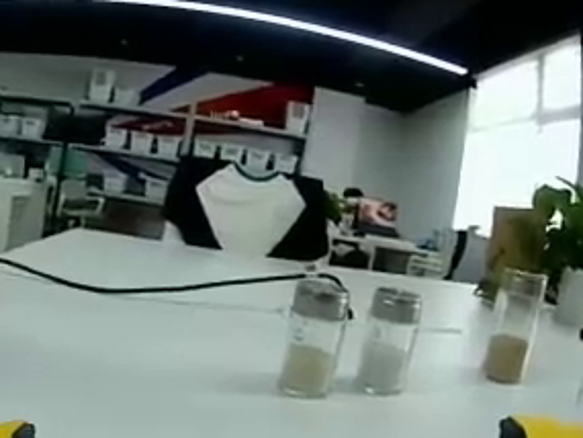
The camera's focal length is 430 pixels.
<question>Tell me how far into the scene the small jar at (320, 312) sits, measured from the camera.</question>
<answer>32.5 cm</answer>
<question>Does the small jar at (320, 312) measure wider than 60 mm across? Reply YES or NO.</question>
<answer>NO</answer>
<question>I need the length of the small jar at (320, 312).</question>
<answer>9.4 cm</answer>
